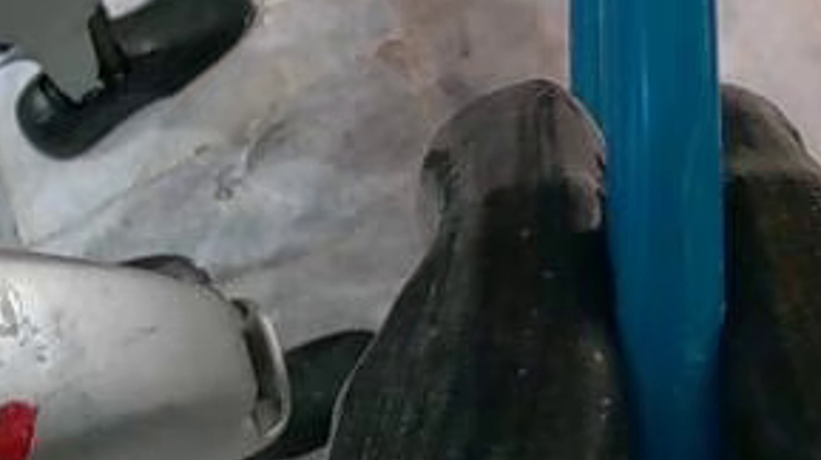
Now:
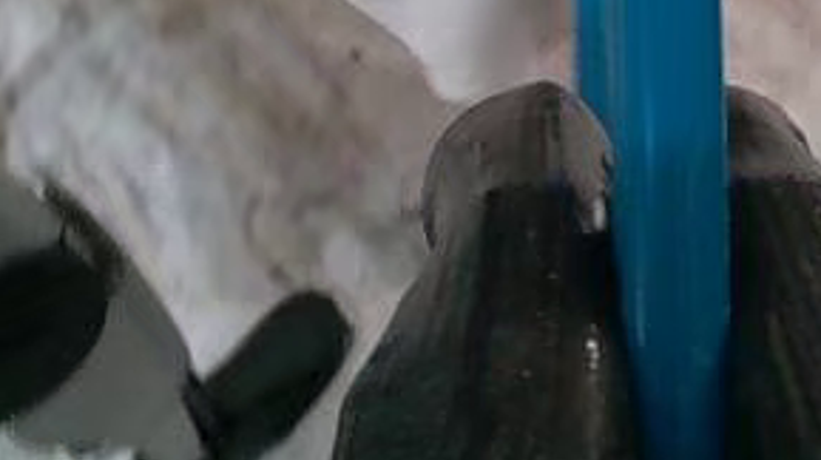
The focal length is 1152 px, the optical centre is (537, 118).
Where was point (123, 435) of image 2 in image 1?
[32, 46]
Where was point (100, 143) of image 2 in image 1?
out of view
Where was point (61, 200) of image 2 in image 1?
out of view
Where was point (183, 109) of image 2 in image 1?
out of view
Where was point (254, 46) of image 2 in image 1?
out of view
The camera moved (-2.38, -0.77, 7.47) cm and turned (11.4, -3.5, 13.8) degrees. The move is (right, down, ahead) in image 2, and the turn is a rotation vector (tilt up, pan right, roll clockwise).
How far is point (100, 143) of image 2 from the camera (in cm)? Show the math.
Match in image 1: out of view, so can't triangulate
Depth ≈ 86.1 cm
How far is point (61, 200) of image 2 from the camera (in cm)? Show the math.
Match in image 1: out of view, so can't triangulate
Depth ≈ 45.7 cm
